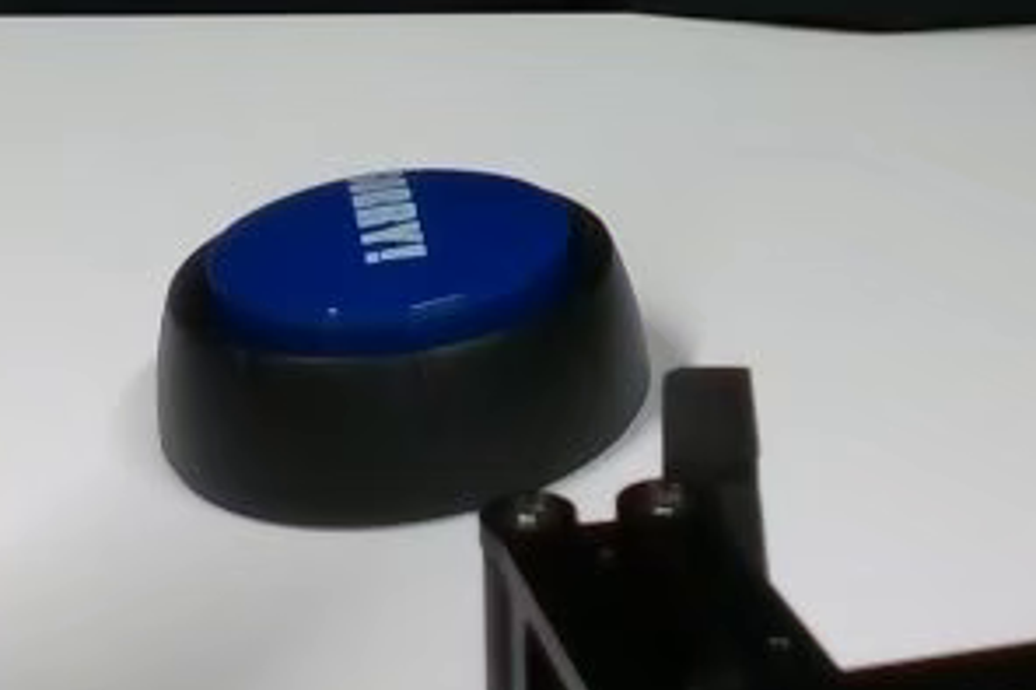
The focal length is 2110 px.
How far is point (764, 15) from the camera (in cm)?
58.4
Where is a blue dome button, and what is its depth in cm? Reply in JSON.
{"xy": [407, 260], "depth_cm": 35.7}
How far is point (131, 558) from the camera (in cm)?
34.5
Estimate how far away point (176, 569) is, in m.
0.340
